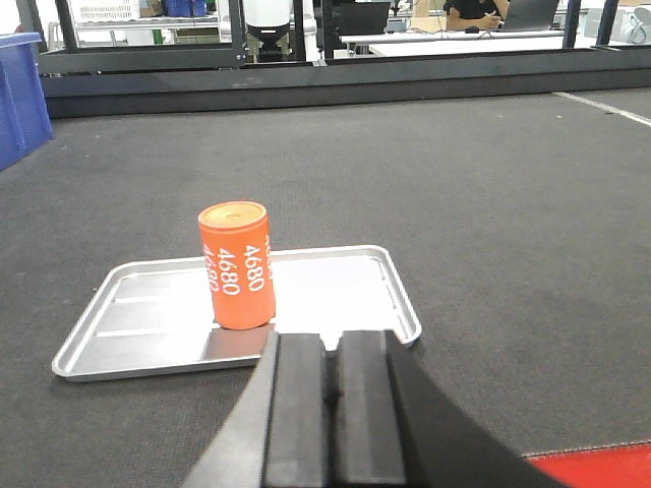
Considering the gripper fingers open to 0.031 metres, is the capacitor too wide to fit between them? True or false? True
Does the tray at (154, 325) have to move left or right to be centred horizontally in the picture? right
